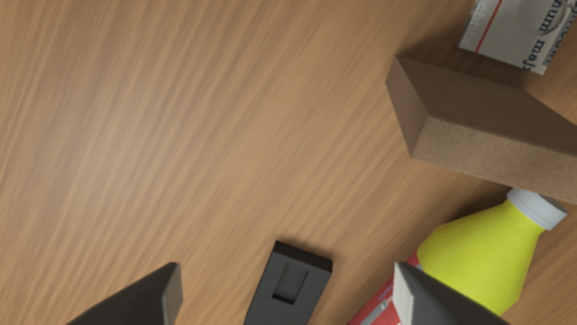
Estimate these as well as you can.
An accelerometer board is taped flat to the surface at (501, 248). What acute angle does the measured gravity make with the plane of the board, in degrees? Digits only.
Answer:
57
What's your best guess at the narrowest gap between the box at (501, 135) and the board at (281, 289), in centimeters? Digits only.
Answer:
13.6
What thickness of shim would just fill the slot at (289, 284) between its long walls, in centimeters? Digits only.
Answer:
1.8
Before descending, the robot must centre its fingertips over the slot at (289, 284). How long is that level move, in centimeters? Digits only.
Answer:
12.3
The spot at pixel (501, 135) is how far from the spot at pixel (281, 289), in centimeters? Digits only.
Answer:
22.2
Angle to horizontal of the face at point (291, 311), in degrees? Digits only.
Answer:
0
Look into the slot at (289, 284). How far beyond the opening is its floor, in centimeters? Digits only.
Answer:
0.6
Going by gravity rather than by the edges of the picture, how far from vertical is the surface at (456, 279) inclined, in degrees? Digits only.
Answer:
55
